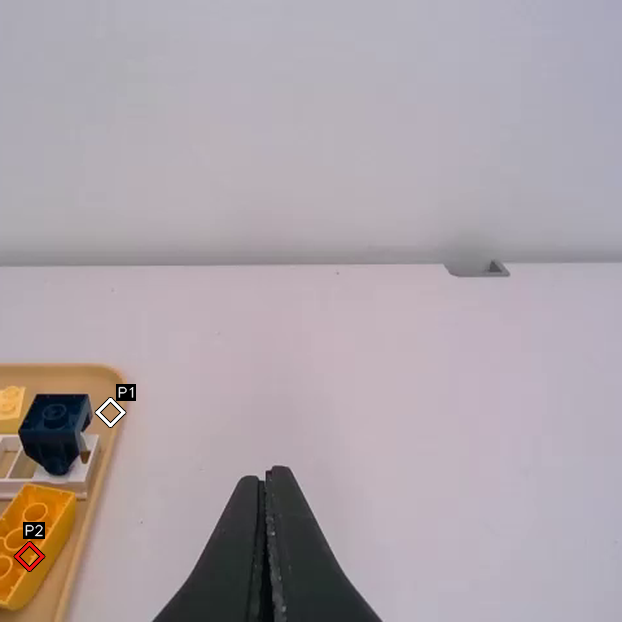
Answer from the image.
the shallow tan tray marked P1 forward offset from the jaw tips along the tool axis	0.23 meters
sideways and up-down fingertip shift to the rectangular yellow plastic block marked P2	0.12 meters left, 0.15 meters down
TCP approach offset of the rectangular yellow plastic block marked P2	0.10 meters
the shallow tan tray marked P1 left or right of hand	Left
